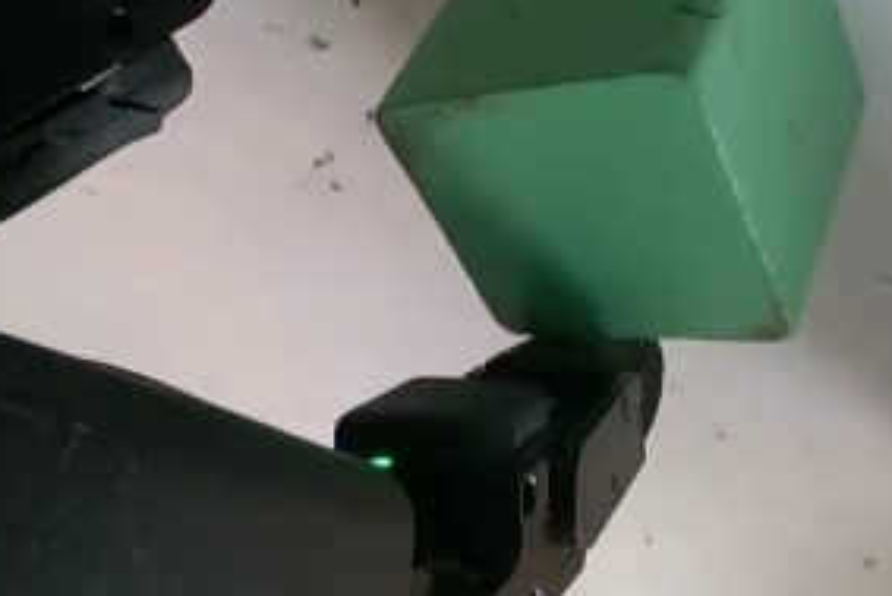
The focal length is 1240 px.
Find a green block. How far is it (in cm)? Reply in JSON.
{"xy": [622, 115], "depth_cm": 15.3}
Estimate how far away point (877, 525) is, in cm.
25.7
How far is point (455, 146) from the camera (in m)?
0.170
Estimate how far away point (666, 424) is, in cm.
27.0
